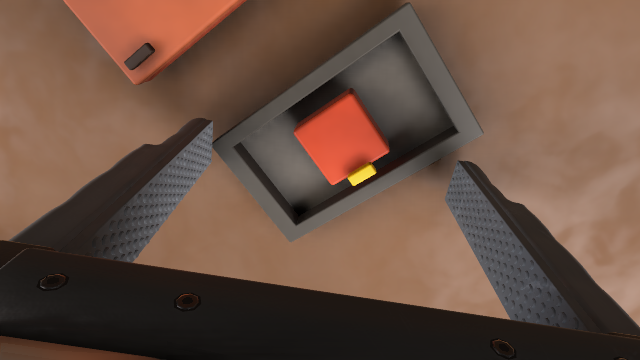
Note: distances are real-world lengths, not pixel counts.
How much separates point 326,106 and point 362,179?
41 mm

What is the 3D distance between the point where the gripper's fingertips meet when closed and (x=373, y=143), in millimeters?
26

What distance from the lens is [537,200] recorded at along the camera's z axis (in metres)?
0.220

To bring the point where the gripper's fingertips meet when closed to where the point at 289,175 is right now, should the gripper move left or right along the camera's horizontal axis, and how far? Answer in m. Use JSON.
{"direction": "left", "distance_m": 0.024}

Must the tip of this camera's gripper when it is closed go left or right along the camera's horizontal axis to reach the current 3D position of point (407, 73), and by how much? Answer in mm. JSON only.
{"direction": "right", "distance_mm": 37}

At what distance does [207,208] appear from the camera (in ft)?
0.801

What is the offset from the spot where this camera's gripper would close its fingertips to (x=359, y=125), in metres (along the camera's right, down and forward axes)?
(0.013, -0.017, -0.017)

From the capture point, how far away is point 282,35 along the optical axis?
7.80 inches

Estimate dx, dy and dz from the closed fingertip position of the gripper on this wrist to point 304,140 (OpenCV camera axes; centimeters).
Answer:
(-1.4, -1.0, -1.2)

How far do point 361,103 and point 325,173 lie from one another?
40 millimetres

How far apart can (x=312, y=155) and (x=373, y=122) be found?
0.035m

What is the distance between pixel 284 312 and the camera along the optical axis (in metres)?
0.072

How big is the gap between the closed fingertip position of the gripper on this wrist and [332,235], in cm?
5.7

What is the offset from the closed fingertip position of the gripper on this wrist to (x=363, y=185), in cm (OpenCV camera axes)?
(1.7, 1.3, 0.1)

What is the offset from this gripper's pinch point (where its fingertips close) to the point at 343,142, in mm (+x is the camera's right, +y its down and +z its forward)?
(5, -9, -13)

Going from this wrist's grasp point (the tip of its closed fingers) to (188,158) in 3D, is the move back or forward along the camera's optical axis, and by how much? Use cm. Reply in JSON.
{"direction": "back", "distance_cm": 3.8}

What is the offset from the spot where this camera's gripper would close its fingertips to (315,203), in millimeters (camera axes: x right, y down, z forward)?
(-9, 24, 20)

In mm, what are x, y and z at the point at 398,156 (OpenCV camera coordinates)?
(43, -13, 212)

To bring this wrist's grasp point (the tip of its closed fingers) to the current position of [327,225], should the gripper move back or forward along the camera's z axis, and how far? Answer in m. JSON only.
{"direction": "forward", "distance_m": 0.032}

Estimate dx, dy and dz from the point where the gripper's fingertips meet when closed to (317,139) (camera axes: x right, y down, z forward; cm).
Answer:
(-0.8, -1.0, -1.2)
